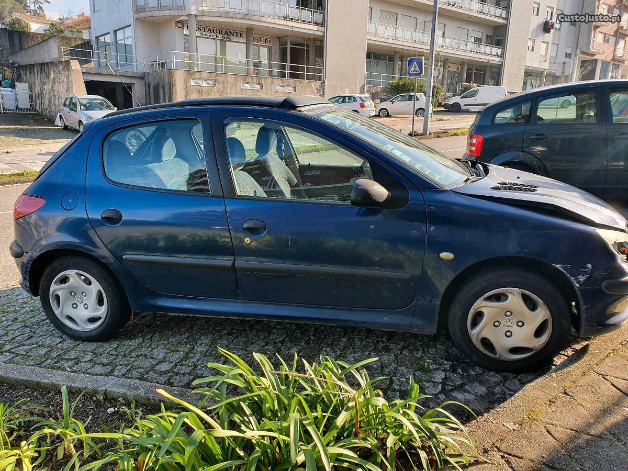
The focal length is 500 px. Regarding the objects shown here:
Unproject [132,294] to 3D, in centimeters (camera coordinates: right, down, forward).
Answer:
(-131, 43, 360)

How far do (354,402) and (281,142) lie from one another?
6.99ft

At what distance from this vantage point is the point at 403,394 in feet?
9.59

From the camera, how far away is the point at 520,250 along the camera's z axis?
9.59 feet

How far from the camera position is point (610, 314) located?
299 cm

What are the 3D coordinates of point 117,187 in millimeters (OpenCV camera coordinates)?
(-1395, -344, 3553)

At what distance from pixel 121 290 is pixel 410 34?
39.7m

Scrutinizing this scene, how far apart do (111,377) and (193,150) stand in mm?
1575

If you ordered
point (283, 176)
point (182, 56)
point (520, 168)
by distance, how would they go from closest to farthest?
point (283, 176), point (520, 168), point (182, 56)

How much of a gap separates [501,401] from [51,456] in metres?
2.39

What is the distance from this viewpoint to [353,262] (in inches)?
124

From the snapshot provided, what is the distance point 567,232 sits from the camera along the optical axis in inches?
115

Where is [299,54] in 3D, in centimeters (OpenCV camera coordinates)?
(-101, -1278, 3525)

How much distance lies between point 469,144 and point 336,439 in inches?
223

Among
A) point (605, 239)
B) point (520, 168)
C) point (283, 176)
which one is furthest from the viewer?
point (520, 168)

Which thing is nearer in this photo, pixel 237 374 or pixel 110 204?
pixel 237 374

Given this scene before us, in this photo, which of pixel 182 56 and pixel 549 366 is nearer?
pixel 549 366

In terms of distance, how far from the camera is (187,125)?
11.6ft

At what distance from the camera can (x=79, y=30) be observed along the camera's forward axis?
4750 cm

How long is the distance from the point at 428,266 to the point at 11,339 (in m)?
3.13

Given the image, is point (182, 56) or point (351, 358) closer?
point (351, 358)

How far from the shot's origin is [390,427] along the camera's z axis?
2.17 meters

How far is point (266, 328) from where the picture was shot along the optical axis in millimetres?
3816
